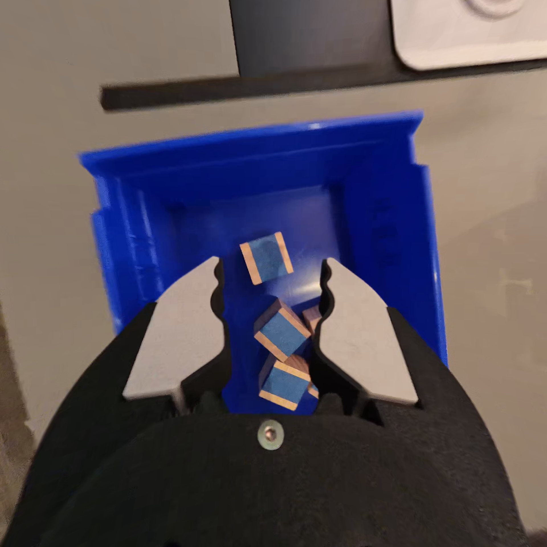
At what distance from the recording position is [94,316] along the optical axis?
0.24m

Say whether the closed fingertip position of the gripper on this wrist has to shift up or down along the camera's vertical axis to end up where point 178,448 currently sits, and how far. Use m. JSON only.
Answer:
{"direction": "down", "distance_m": 0.044}

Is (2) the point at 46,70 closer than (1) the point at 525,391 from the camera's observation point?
Yes

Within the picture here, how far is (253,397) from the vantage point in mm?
258

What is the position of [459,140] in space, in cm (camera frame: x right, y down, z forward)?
(20.5, -14.7, 25.2)

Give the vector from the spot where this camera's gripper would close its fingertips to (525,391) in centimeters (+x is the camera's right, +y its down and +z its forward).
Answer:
(31.4, 15.5, 14.1)

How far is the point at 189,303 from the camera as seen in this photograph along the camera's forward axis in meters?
0.09

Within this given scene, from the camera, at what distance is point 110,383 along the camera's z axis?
0.06 m

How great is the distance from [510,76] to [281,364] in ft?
1.29

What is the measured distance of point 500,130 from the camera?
0.26 metres

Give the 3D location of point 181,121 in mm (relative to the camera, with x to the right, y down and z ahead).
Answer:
(-93, -153, 231)

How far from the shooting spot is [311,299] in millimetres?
254

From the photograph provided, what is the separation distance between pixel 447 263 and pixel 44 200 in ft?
1.42

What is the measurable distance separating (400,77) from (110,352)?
0.34m

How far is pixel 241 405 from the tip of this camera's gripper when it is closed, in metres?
0.20

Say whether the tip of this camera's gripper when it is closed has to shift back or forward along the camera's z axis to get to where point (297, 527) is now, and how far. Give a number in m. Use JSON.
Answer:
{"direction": "back", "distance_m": 0.106}

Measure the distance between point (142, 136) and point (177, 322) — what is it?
234 millimetres

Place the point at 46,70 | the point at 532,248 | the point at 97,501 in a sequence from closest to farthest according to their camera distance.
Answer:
the point at 97,501, the point at 46,70, the point at 532,248

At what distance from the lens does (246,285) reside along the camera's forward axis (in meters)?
0.25

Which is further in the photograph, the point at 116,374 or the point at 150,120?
the point at 150,120

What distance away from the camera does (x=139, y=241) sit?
0.564 feet

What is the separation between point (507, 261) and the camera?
268mm

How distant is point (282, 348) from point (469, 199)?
0.27m

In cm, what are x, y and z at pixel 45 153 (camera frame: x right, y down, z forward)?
(-22.2, -11.7, 22.4)

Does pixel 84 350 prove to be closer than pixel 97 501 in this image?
No

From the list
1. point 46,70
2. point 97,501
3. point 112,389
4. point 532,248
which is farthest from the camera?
point 532,248

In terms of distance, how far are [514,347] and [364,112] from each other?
0.33 m
